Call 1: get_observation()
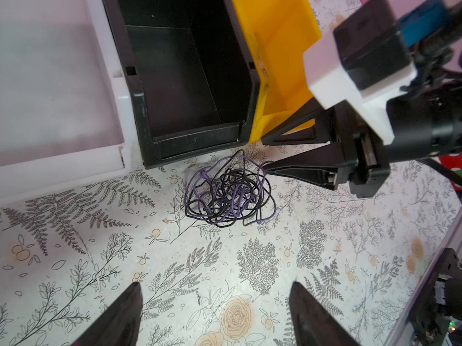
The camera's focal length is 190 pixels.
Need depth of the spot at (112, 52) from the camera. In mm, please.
136 mm

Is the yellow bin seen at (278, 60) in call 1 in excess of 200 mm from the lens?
yes

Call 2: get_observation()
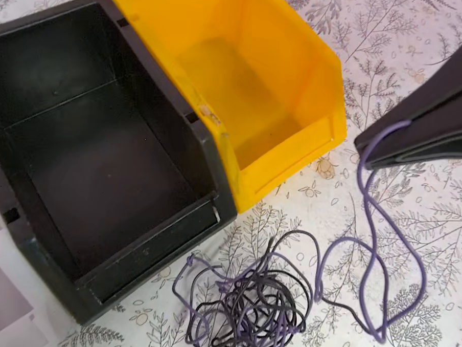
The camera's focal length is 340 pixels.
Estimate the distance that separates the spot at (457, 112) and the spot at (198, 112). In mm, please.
151 mm

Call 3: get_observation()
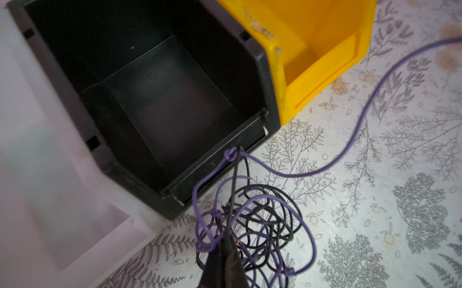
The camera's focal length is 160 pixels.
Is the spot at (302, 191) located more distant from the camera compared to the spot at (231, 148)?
yes

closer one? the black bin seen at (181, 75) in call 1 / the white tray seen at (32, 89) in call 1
the white tray

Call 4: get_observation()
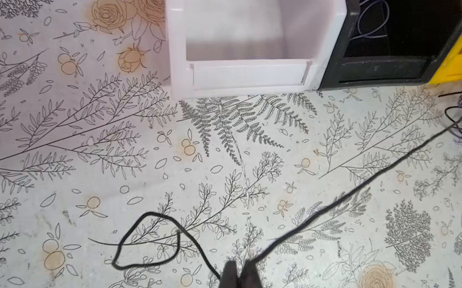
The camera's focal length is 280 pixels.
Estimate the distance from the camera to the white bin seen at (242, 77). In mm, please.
201 mm

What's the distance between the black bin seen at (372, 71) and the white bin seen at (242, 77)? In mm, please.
115 mm

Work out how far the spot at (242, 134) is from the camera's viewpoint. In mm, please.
239 mm

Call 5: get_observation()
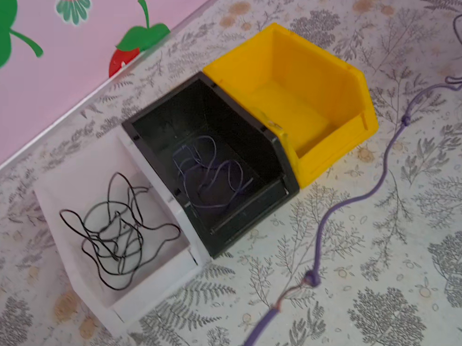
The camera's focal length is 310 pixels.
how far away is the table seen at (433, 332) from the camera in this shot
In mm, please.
298 mm

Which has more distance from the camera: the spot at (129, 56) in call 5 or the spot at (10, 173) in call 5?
the spot at (129, 56) in call 5

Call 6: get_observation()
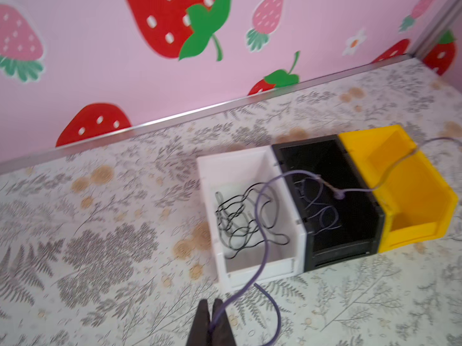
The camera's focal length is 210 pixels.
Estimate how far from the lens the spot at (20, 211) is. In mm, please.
325 mm

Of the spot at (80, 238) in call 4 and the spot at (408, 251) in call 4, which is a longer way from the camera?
the spot at (408, 251) in call 4

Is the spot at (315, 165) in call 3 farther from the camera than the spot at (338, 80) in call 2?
no

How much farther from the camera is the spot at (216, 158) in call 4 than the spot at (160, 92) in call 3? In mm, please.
55 mm

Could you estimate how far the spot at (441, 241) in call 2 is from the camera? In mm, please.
284 mm

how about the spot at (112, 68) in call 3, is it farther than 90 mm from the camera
yes

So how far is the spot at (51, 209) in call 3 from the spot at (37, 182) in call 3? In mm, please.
30 mm

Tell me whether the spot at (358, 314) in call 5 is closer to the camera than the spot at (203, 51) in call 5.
yes

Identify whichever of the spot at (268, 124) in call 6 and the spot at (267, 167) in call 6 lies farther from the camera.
the spot at (268, 124) in call 6

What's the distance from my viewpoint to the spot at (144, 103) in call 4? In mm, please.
222 mm

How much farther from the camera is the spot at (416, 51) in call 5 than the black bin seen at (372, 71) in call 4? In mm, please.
250 mm

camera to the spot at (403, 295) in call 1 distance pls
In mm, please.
328 mm

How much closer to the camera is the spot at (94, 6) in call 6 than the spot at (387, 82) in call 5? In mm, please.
162 mm

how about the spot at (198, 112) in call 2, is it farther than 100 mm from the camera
yes

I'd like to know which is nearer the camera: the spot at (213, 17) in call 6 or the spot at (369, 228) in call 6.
the spot at (369, 228) in call 6

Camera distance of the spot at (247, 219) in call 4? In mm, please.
237 mm

